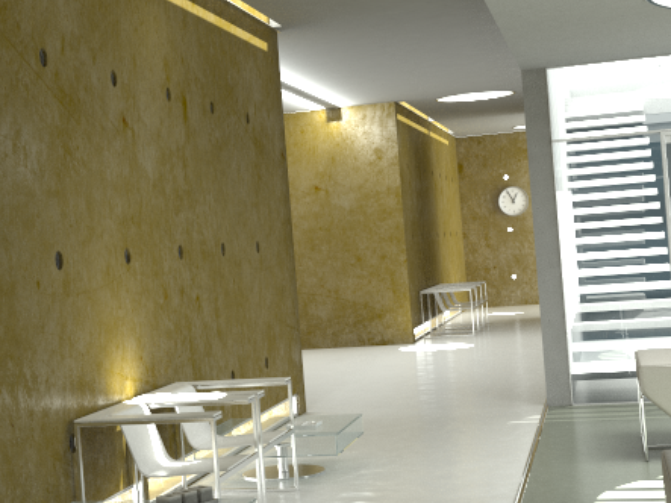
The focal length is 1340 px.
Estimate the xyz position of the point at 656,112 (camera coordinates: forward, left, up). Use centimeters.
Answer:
(1085, -248, 108)

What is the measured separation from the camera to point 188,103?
8862 millimetres

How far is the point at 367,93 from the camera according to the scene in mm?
17145

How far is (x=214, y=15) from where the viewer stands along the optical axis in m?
9.66

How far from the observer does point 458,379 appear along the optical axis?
13505mm

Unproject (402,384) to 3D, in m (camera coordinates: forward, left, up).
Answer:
(13.42, -0.65, -1.31)

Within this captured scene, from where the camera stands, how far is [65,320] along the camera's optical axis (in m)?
6.51

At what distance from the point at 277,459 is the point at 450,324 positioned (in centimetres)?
1336

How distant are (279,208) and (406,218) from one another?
7653 mm

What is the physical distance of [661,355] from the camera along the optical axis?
8668mm

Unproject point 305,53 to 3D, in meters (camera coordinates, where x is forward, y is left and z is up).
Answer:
(13.15, 0.30, 1.93)

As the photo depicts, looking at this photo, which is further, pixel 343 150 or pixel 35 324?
pixel 343 150

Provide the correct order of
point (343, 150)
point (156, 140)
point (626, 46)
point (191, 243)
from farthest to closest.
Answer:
point (343, 150) > point (626, 46) > point (191, 243) > point (156, 140)

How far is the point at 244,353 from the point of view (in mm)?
9793

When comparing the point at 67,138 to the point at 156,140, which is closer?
the point at 67,138

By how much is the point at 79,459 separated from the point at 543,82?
19.3 feet

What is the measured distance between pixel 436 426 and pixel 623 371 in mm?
1680

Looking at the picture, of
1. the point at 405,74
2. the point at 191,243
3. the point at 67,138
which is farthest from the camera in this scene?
the point at 405,74

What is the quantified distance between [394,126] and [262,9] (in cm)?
803

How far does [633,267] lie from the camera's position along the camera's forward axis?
429 inches

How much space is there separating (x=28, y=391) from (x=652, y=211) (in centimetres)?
627

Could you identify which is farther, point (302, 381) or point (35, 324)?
point (302, 381)

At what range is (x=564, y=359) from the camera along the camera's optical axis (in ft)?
36.1
